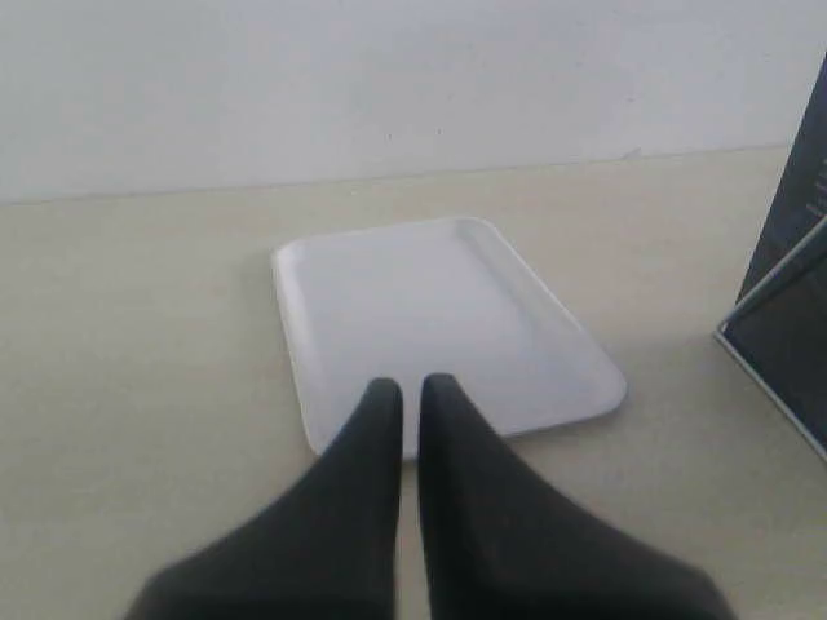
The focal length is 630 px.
**How far off are the gripper fingertips from the tray at (427,286)?**
384 millimeters

**Is the gap between the fingertips and the dark blue cover at (772,242) smaller than 200 millimeters? True or false?**
false

